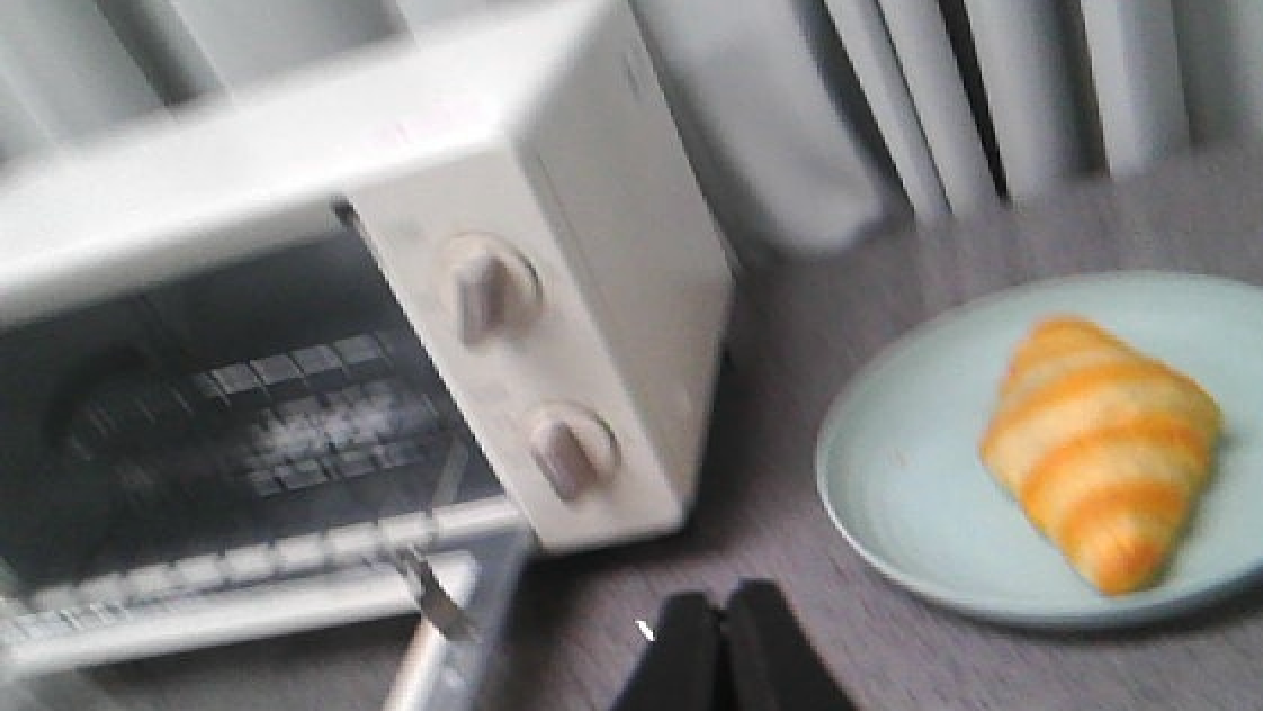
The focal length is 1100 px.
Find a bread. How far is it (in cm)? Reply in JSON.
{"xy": [1097, 439], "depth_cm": 37.9}
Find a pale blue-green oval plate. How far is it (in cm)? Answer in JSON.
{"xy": [908, 493], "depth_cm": 44.8}
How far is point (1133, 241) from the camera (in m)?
0.556
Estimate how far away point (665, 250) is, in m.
0.487
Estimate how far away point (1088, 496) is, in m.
0.371
